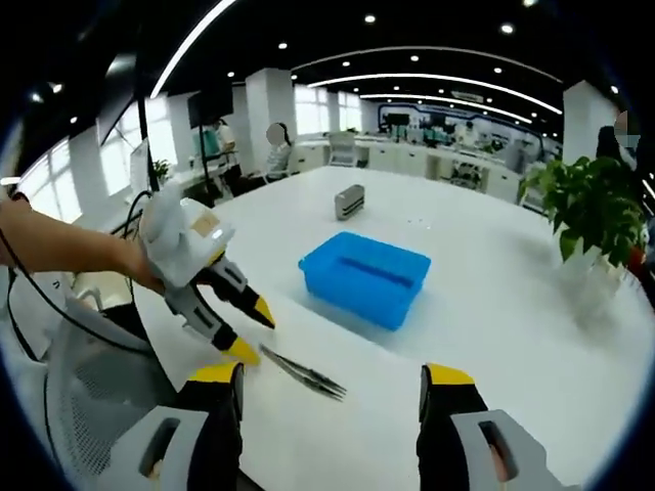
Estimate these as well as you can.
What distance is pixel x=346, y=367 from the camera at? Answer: Somewhere near 23.1 cm.
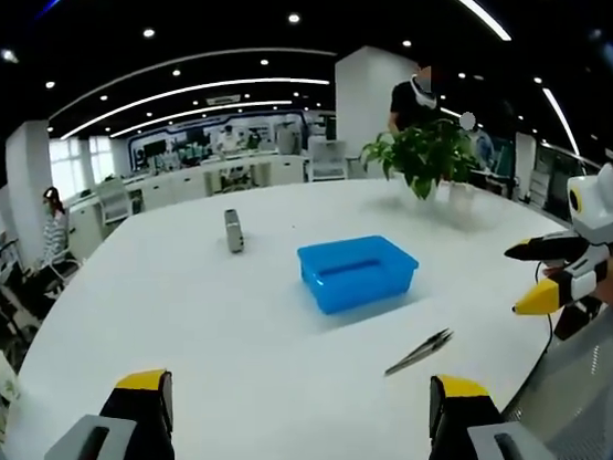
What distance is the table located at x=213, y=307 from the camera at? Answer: Somewhere near 32.6 cm.
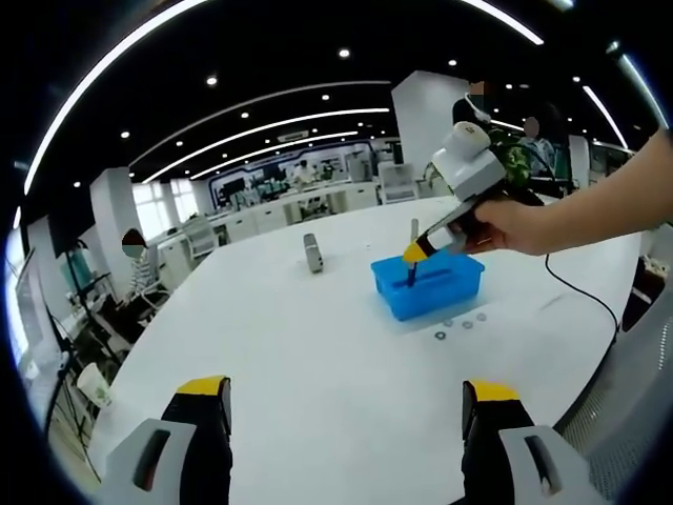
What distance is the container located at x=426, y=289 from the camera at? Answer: Somewhere near 30.5 cm.
